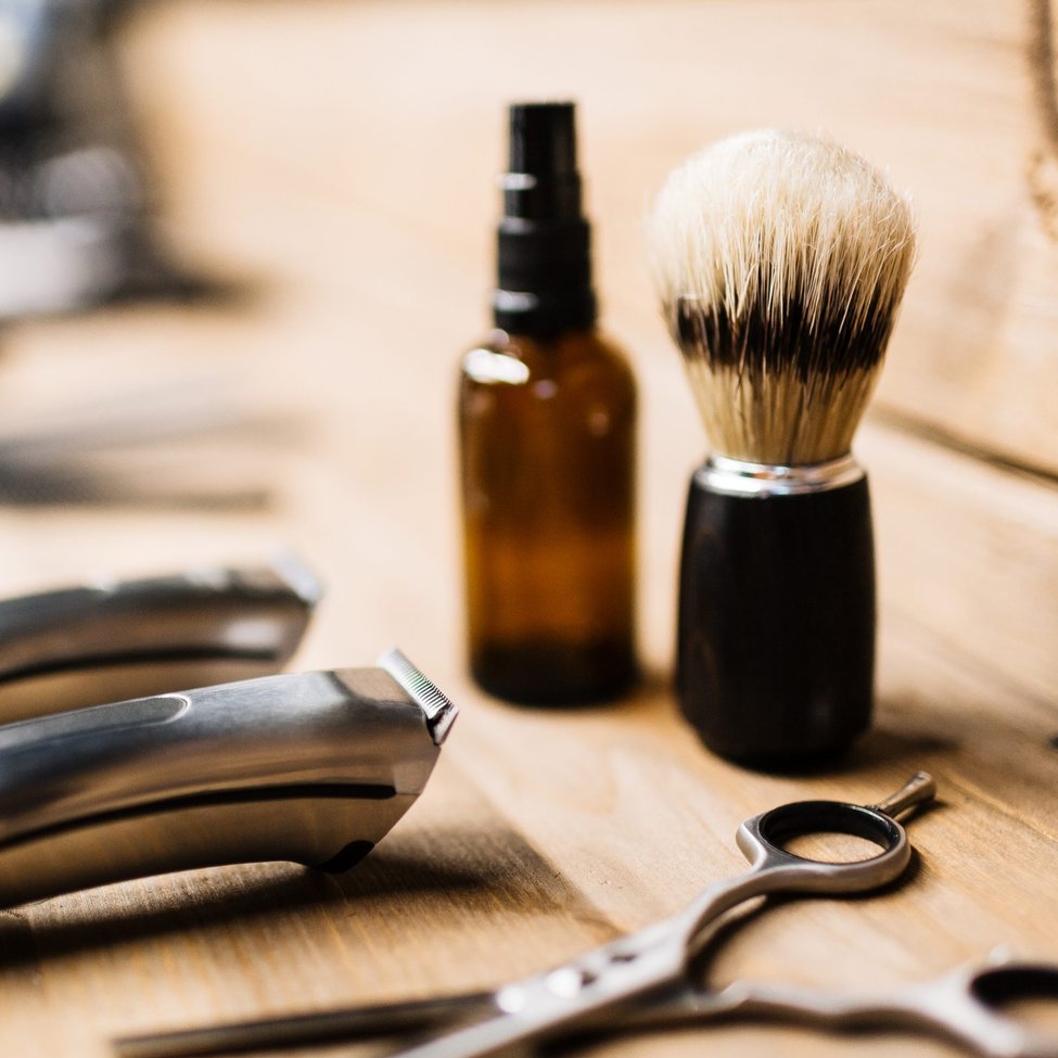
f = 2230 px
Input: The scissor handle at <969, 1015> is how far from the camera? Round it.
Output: Estimated at 0.34 meters.
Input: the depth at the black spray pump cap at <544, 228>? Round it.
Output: The camera is 0.43 meters from the black spray pump cap at <544, 228>.
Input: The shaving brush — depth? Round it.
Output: The shaving brush sits about 0.40 meters away.
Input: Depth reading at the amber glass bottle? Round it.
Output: 0.45 meters, roughly.
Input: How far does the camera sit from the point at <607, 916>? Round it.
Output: The depth is 0.38 meters.
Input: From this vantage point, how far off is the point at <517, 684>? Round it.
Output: Roughly 0.46 meters.
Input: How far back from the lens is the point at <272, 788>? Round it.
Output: Somewhere near 0.38 meters.
